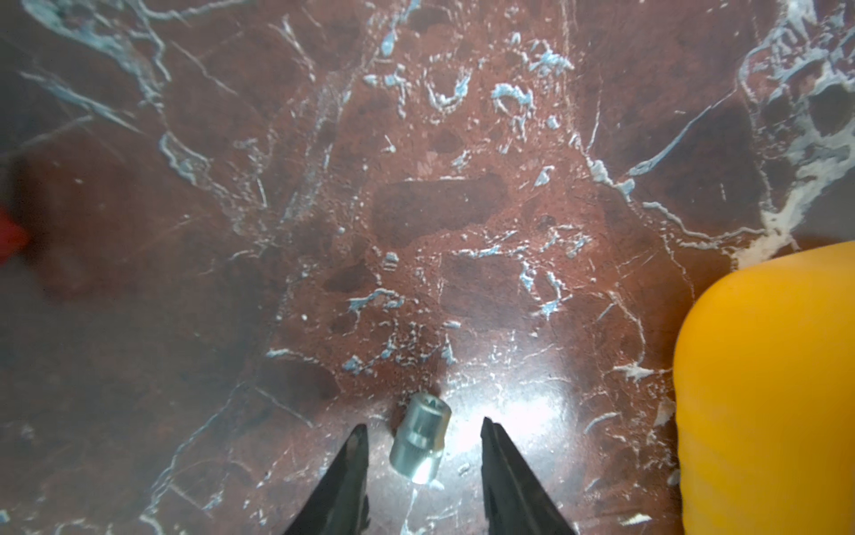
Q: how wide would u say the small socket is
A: around 0.7 inches
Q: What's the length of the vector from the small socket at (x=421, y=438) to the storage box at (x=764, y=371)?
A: around 4.3 inches
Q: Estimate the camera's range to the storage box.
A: around 3.6 inches
